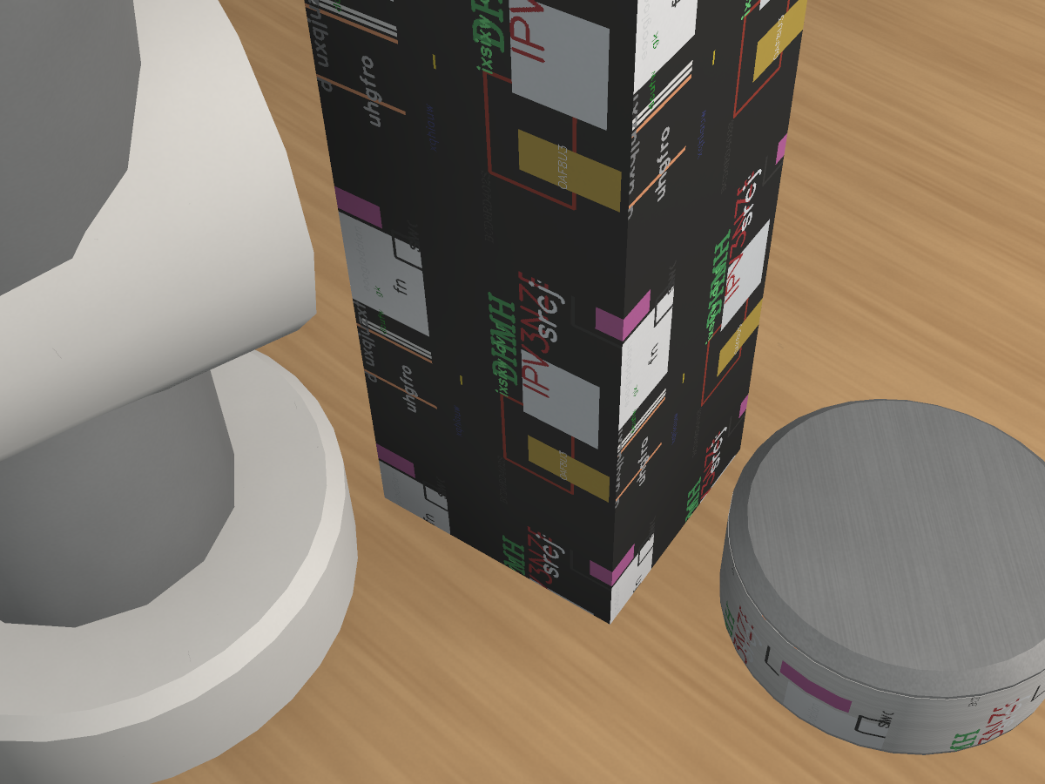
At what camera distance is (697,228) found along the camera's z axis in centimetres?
28.1

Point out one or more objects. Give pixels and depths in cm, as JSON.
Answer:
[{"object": "can", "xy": [891, 575], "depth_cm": 31.8}]

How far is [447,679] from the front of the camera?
342mm

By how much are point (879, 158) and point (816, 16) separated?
84 millimetres

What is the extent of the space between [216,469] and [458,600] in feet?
0.243

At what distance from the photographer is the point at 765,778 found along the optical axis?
0.323 metres

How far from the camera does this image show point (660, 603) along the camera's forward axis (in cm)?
35.5

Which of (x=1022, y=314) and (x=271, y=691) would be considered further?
(x=1022, y=314)

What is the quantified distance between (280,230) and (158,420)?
58mm

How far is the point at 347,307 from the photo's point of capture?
42.7cm

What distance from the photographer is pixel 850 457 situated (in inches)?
13.39

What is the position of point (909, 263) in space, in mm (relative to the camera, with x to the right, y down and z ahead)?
(120, -40, 434)

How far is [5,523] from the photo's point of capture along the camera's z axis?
11.20 inches

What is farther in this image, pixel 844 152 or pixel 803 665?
pixel 844 152

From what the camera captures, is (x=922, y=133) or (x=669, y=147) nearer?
(x=669, y=147)

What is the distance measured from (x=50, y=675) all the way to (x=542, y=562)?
0.118 m

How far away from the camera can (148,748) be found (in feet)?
1.020

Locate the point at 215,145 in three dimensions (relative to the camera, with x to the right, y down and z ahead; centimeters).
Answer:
(-5.3, -4.2, 24.2)
